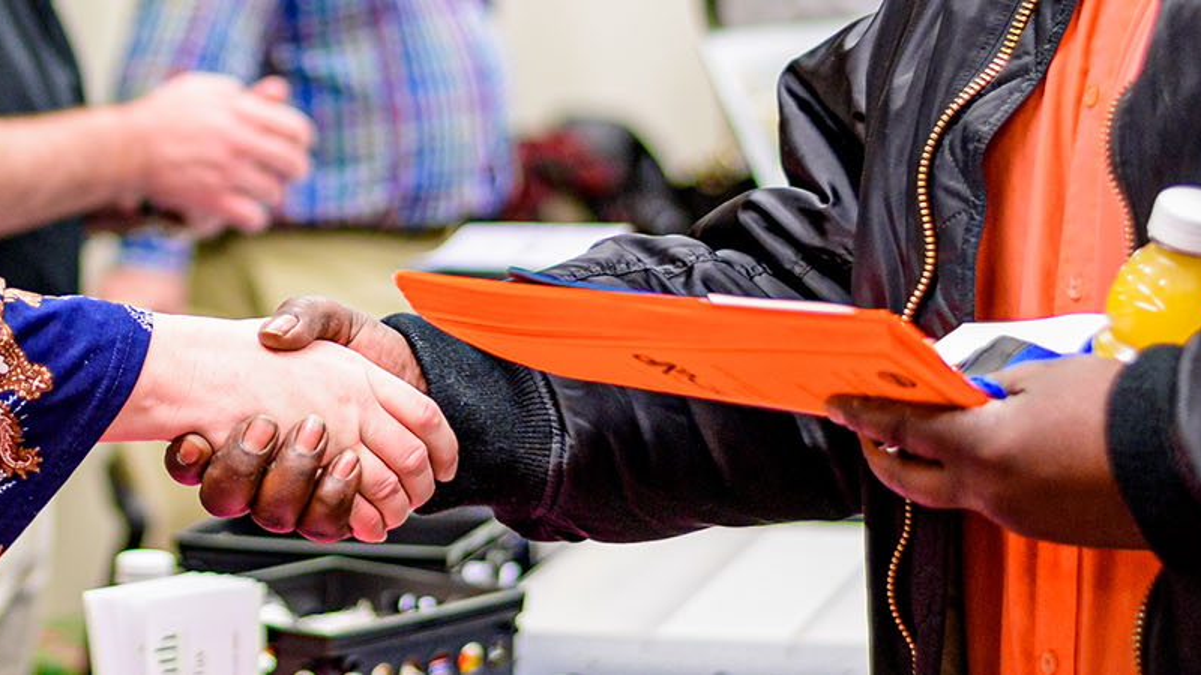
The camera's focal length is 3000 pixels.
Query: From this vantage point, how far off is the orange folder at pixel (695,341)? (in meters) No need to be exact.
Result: 1.4 meters
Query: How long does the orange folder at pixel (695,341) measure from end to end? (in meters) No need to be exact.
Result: 0.3 meters
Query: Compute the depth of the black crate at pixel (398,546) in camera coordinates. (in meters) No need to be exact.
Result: 2.3 meters
